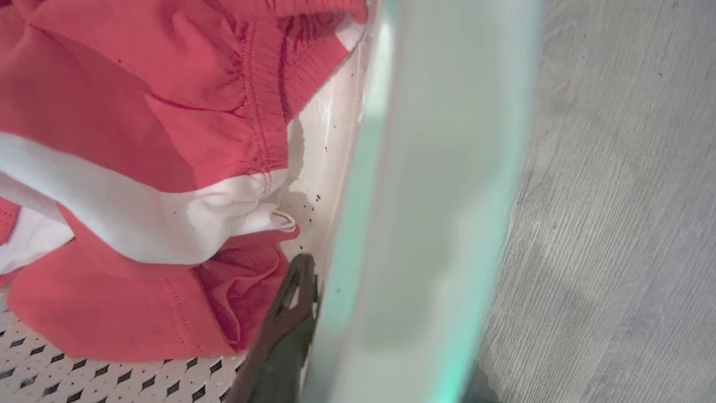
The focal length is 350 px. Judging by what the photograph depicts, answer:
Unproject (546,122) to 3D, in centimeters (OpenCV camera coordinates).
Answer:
(18.5, -7.8, 36.5)

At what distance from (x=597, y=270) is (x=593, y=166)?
0.347ft

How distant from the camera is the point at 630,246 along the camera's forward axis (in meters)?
0.372

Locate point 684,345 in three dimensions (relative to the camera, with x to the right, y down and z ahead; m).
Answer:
(0.332, 0.147, 0.376)

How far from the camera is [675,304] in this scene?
1.222 feet

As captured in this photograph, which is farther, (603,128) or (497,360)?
(497,360)

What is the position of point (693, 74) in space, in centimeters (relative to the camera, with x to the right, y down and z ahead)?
(31.1, -11.8, 34.5)

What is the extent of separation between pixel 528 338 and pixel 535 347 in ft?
0.044

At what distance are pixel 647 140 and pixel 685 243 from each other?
108 mm

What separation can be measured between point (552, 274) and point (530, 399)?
0.146m

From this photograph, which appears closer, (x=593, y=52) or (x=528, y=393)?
(x=593, y=52)

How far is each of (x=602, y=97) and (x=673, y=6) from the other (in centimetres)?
10.0

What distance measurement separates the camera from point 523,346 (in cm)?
39.8

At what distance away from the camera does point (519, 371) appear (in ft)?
1.319

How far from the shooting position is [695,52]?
13.46 inches

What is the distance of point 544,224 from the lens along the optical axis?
1.245ft

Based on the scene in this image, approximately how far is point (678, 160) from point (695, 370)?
0.218m

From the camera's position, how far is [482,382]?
1.330ft

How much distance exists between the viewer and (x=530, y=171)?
370 mm

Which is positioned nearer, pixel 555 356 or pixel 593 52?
pixel 593 52

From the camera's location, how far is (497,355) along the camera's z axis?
0.402m
